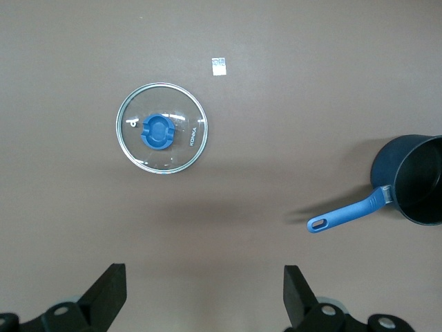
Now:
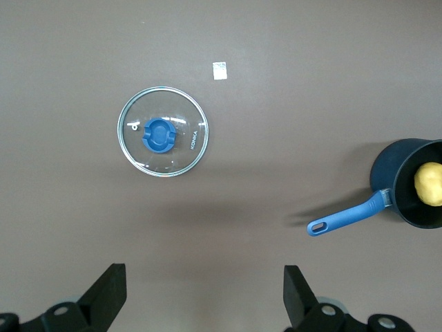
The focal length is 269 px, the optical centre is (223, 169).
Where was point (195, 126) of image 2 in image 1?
[194, 122]
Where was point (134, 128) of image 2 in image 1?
[132, 124]
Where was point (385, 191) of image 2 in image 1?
[386, 187]
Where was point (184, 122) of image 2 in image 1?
[183, 119]
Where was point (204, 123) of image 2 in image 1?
[203, 119]
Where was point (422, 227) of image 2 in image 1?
[422, 223]
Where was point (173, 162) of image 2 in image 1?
[172, 159]
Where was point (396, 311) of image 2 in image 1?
[396, 310]
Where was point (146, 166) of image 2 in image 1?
[145, 163]
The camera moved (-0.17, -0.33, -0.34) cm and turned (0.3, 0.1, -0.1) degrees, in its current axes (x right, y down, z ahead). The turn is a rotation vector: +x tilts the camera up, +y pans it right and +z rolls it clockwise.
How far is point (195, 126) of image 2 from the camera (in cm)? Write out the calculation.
Same point in image 1: (194, 122)
Lens distortion: small
Corrected for the turn = (194, 122) rotated by (-0.3, -0.1, 0.1) degrees = (194, 123)
Parallax in y = 123 − 126 = -3 px, too small to triangulate
Depth ≈ 51.4 cm
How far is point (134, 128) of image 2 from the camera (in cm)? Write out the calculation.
Same point in image 1: (132, 124)
Lens distortion: small
Corrected for the turn = (132, 124) rotated by (-0.3, -0.1, 0.1) degrees = (132, 125)
Parallax in y = 125 − 128 = -3 px, too small to triangulate
Depth ≈ 50.7 cm
